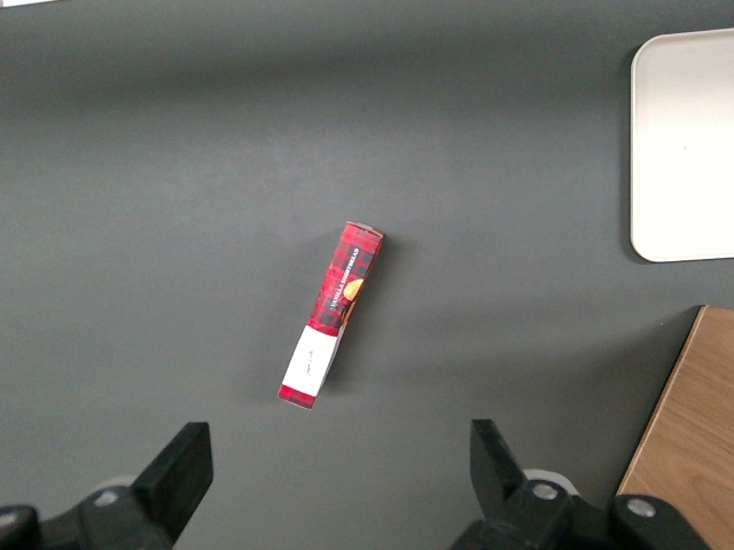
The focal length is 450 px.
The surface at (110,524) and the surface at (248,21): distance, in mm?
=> Around 563 mm
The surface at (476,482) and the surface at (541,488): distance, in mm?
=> Around 37 mm
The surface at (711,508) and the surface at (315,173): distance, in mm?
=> Around 556 mm
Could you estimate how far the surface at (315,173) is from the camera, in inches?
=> Around 21.2 in
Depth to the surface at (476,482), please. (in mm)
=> Around 133 mm
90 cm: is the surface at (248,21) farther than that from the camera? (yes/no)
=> No
